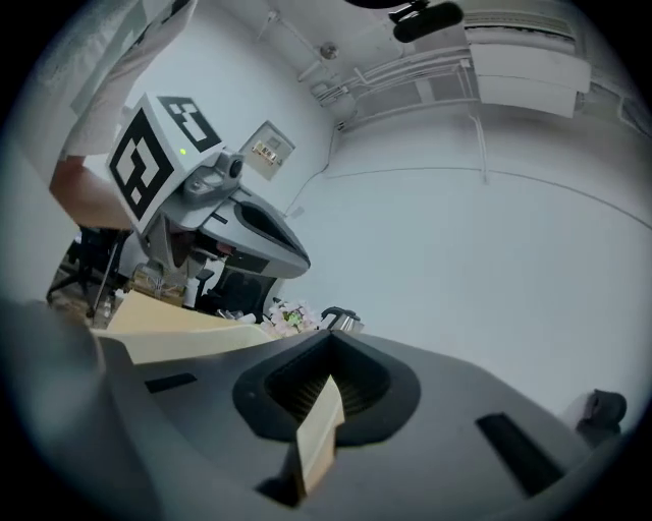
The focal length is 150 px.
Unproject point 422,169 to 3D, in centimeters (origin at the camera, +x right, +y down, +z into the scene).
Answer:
(69.5, -65.8, 94.1)

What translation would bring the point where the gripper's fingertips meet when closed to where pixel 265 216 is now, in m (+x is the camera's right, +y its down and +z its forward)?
(-0.057, -0.096, 0.042)

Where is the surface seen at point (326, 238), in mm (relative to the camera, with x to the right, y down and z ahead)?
(-13, -169, 1307)

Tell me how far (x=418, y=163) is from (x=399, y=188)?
0.28 meters

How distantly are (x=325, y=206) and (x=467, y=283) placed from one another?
1301 millimetres

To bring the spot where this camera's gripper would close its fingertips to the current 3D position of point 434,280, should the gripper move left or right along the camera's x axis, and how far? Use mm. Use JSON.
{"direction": "right", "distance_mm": 552}

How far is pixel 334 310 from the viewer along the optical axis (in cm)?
67.0

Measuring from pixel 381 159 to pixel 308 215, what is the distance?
91.9 cm

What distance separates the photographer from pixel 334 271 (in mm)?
1126

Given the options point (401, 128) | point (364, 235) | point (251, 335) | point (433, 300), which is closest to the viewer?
point (251, 335)

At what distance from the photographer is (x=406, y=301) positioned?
74.8 centimetres

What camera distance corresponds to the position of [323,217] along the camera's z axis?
144.3 centimetres

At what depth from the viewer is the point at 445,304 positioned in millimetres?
622

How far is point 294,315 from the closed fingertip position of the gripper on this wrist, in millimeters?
425

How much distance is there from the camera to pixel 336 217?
132.3 cm

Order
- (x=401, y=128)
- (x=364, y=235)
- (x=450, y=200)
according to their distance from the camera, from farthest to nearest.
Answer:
(x=401, y=128) → (x=364, y=235) → (x=450, y=200)

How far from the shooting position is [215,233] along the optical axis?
9.0 cm

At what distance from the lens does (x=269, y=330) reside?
1.586ft

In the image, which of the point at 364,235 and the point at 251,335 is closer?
the point at 251,335

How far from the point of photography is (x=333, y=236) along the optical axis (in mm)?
1260

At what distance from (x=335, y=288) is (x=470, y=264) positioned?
819 millimetres

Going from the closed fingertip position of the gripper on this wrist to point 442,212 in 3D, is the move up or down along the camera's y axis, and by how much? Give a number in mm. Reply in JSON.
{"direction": "up", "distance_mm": 327}

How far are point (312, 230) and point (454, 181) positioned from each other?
4.006 feet

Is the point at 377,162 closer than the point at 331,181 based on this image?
Yes

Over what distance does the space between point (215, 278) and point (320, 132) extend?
6.879ft

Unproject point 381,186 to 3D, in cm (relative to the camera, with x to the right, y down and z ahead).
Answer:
(42.7, -57.3, 113.0)

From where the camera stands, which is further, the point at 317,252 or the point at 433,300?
the point at 317,252
